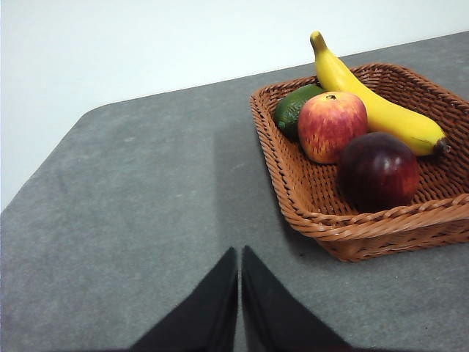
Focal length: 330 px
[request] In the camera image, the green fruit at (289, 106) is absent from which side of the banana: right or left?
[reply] Right
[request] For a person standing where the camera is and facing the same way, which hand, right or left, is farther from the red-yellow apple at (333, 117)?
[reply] Left
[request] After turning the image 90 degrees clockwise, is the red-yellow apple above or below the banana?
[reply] Above
